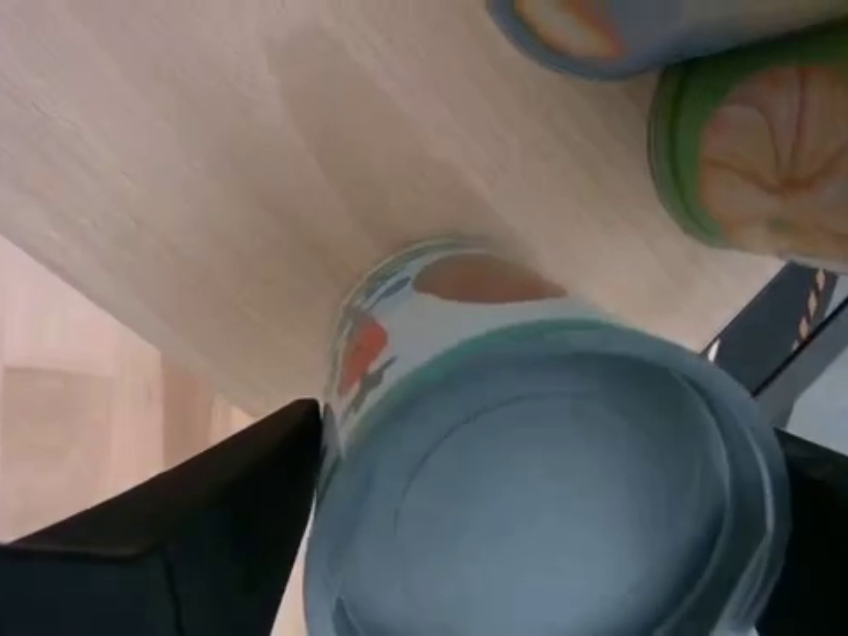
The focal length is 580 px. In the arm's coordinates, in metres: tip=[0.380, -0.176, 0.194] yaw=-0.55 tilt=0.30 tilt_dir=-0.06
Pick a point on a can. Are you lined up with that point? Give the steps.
Can: at (836, 133)
Going straight down, the gripper lands at: (508, 418)
Gap right in the picture ≈ 0.056 m
Gap up in the picture ≈ 0.053 m
Picture right, in the arm's axes = (cos(yaw), sin(yaw)) = (cos(-0.55), sin(-0.55)) = (0.853, -0.523)
Picture up, in the arm's axes = (-sin(yaw), cos(yaw)) = (0.523, 0.853)
Move = gap right * picture right + gap up * picture up = 0.056 * (0.853, -0.523) + 0.053 * (0.523, 0.853) = (0.075, 0.016) m
Target = tip + move = (0.380, -0.176) + (0.075, 0.016) = (0.455, -0.160) m
Distance to move = sqrt(0.075^2 + 0.016^2) = 0.077 m
Lined up (within 0.02 m)? 0.077 >= 0.02, so no
